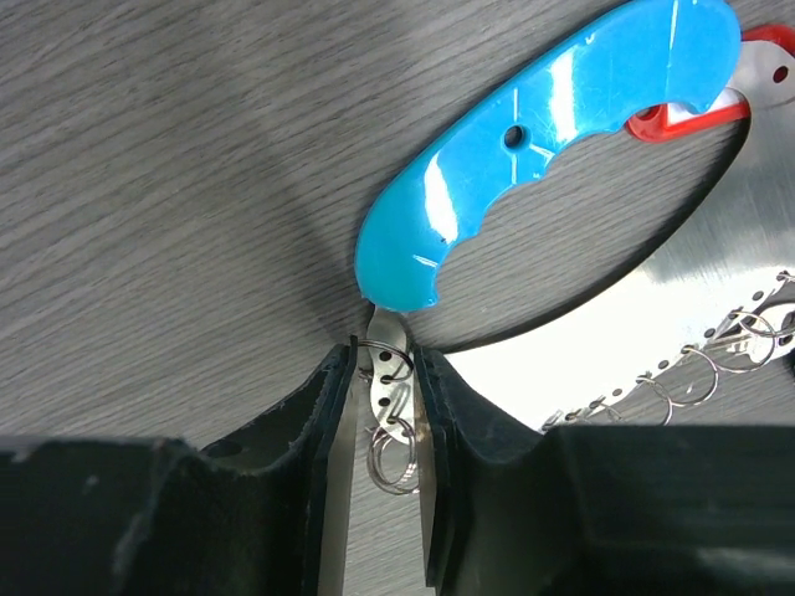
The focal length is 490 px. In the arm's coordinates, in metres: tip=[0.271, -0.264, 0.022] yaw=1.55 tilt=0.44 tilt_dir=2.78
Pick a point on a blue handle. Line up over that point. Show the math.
Blue handle: pixel (652, 52)
Going straight down, the gripper lands at: (384, 347)
Error right in the image: about 0.067 m
Error up in the image: about 0.085 m
Image right, in the arm's axes = (cos(yaw), sin(yaw)) = (cos(1.55), sin(1.55)) = (0.021, 1.000)
Image up, in the arm's axes = (-sin(yaw), cos(yaw)) = (-1.000, 0.021)
Move = error right * image right + error up * image up = 0.067 * (0.021, 1.000) + 0.085 * (-1.000, 0.021) = (-0.084, 0.069) m
Goal = tip + move = (0.271, -0.264) + (-0.084, 0.069) = (0.187, -0.195) m
Length of the move = sqrt((-0.084)^2 + 0.069^2) = 0.109 m
Already lined up (within 0.02 m)? 0.109 >= 0.02, so no
